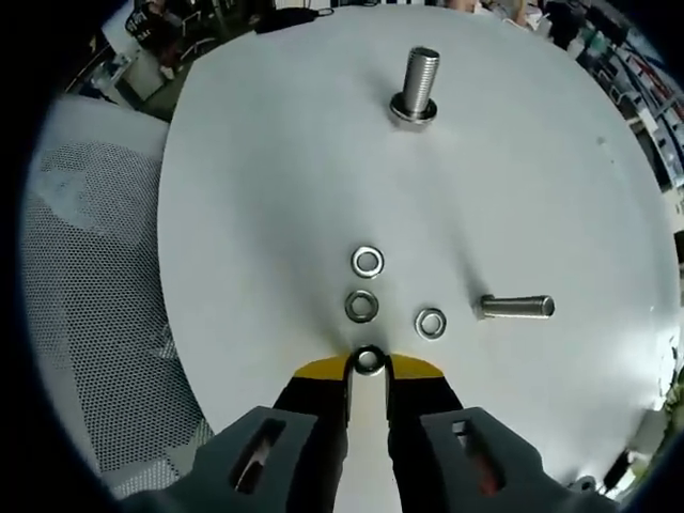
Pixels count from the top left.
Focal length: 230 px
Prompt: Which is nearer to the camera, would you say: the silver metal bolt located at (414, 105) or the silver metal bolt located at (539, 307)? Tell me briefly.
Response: The silver metal bolt located at (539, 307) is in front.

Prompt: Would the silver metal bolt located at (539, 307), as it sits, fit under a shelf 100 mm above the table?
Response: Yes.

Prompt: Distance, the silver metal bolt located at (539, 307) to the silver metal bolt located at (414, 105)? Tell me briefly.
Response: Approximately 143 mm.

